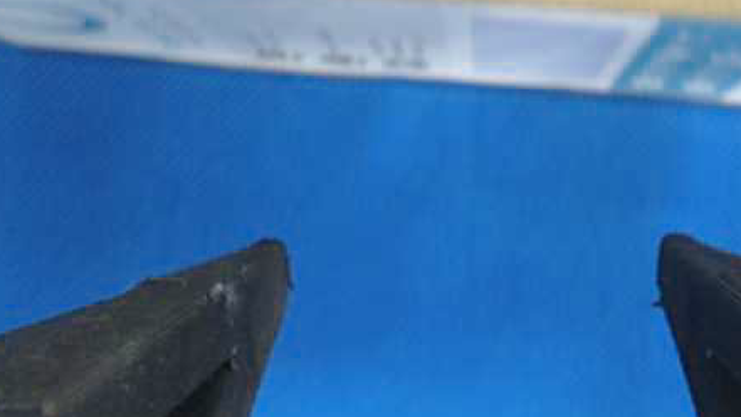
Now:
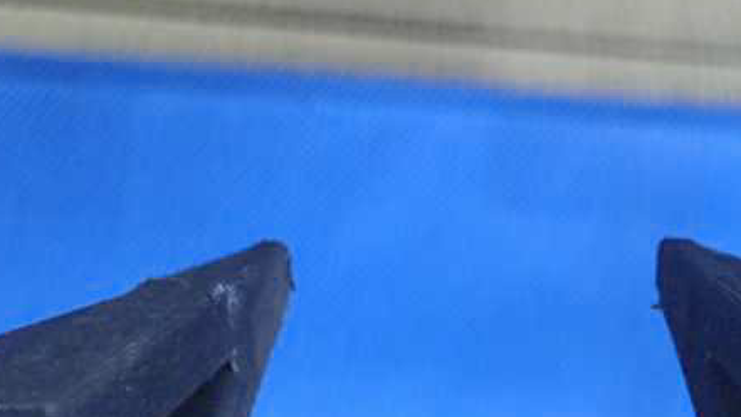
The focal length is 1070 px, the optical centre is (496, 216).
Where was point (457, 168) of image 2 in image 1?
[450, 159]
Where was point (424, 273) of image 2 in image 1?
[416, 263]
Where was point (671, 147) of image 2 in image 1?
[658, 138]
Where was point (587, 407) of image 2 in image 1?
[579, 402]
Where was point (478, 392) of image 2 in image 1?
[469, 386]
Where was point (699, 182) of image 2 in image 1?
[686, 172]
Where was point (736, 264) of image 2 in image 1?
on the gripper
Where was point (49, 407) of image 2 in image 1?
on the gripper
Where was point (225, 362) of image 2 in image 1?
on the gripper
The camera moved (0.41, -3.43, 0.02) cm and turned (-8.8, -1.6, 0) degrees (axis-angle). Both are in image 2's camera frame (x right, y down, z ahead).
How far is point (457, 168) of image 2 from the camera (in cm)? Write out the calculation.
Match in image 1: (450, 159)
Lens distortion: small
Without the rotation = (450, 159) rotated by (8.8, 1.6, 0) degrees = (479, -8)
Disparity in y = -8 - 168 = -176 px
Pixels from centre = -8 - 216 = -224 px
Depth = (focal length * move down - pixels from centre * move ahead) / disparity = (1070 * (-3.43) - (-224) * 0.02) / (-176) = (-3670.1 - (-4.48)) / (-176) = -3665.62 / (-176) = 20.8 cm
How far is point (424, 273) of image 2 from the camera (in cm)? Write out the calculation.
Match in image 1: (416, 263)
Lens distortion: small
Without the rotation = (416, 263) rotated by (8.8, 1.6, 0) degrees = (446, 98)
Disparity in y = 98 - 273 = -175 px
Pixels from centre = 98 - 216 = -118 px
Depth = (focal length * move down - pixels from centre * move ahead) / disparity = (1070 * (-3.43) - (-118) * 0.02) / (-175) = (-3670.1 - (-2.36)) / (-175) = -3667.74 / (-175) = 21.0 cm
